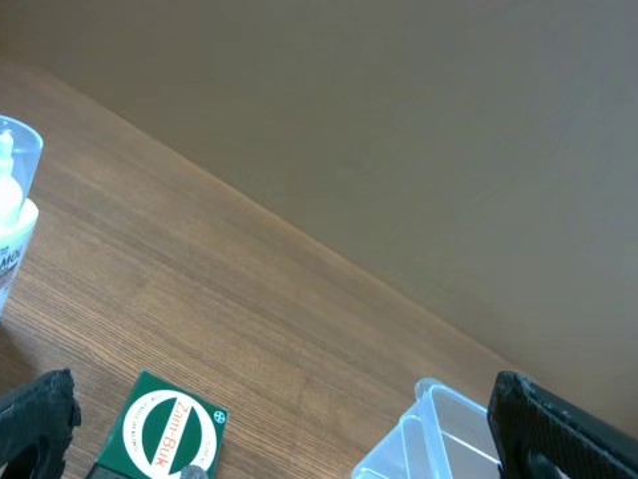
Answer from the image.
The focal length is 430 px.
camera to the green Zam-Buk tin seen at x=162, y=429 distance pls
23.2 centimeters
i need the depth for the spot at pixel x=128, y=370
27.8 centimeters
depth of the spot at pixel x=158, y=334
31.8 centimeters
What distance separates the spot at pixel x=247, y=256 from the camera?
48.7 centimeters
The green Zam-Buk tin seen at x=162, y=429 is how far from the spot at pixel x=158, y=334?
9.9 centimeters
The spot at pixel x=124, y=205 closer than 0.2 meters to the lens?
No
